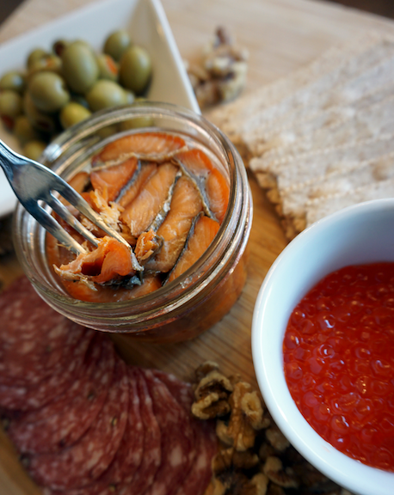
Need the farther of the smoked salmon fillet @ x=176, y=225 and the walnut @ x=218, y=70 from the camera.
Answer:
The walnut.
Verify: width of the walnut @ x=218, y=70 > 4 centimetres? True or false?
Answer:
False.
